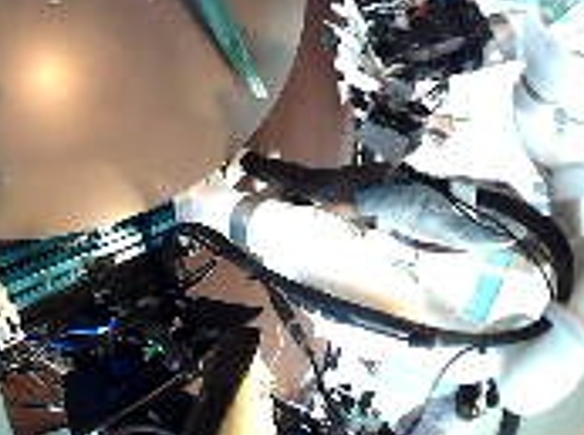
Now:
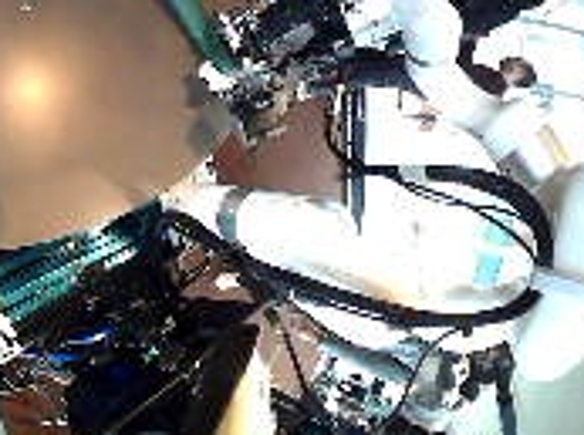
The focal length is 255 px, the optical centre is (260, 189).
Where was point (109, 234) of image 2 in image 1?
[120, 231]
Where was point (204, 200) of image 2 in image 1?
[217, 204]
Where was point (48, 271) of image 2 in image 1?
[57, 262]
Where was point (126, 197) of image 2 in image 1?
[140, 195]
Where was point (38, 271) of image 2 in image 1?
[48, 261]
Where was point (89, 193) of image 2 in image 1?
[104, 189]
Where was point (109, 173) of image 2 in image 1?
[126, 170]
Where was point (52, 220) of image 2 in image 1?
[66, 213]
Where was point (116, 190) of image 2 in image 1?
[131, 188]
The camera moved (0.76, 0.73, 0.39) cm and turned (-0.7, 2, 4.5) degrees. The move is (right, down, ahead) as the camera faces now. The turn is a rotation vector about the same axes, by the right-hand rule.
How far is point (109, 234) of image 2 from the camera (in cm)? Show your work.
Same point in image 1: (120, 231)
Lens distortion: too large to triangulate
Depth by eye ≈ 38.1 cm
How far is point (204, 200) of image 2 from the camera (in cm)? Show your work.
Same point in image 1: (217, 204)
Lens distortion: small
Without the rotation = (217, 204) rotated by (0.7, -2, -4.5) degrees = (209, 205)
Disparity in x = 209 - 204 = 5 px, too small to triangulate
Depth by eye ≈ 42.7 cm
